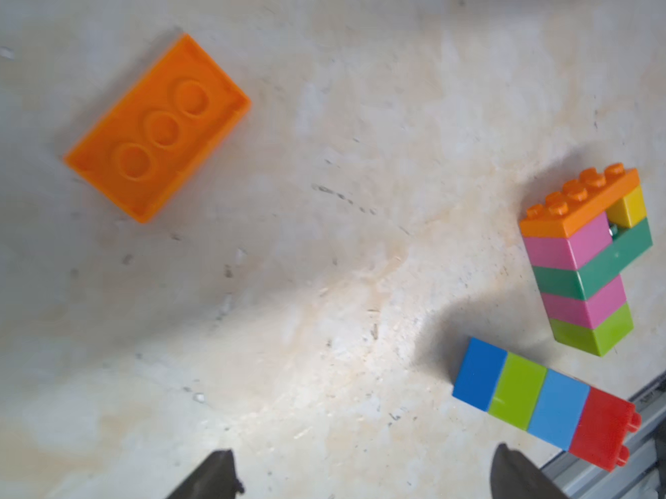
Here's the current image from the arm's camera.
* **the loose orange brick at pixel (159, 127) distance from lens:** 0.127m
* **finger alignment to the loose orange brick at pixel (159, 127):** 0.074m left; 0.075m up
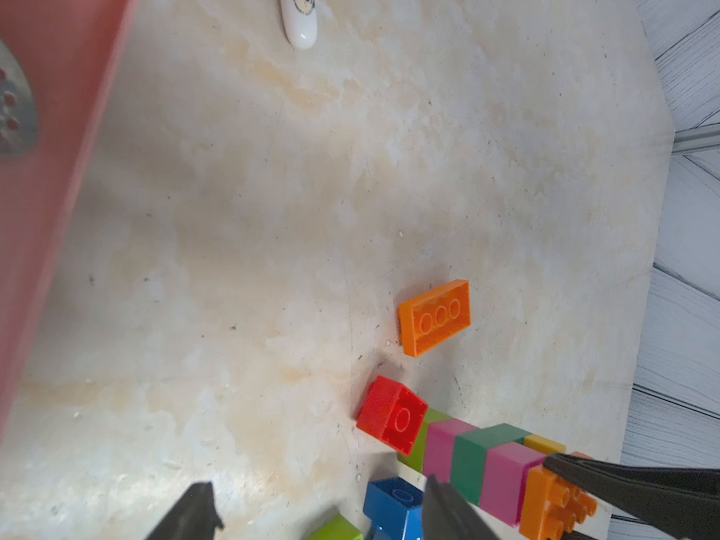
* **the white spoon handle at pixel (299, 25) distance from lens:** 0.158m
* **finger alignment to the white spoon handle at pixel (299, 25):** 0.005m left; 0.113m up
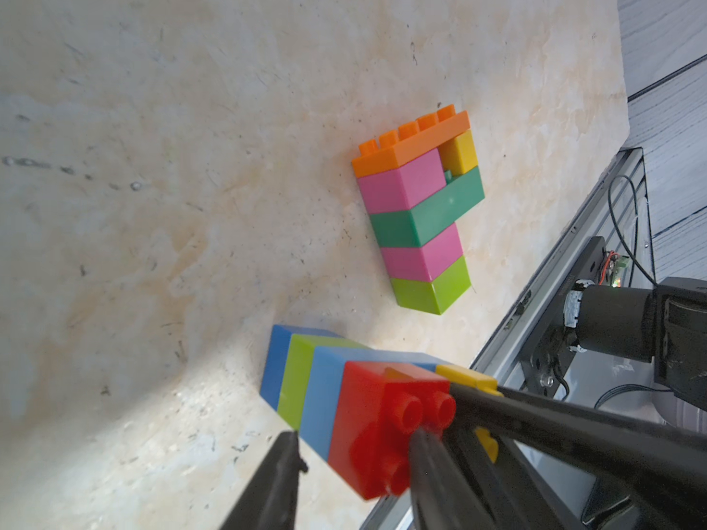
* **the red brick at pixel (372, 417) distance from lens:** 0.086m
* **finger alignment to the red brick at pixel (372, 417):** 0.007m right; 0.014m up
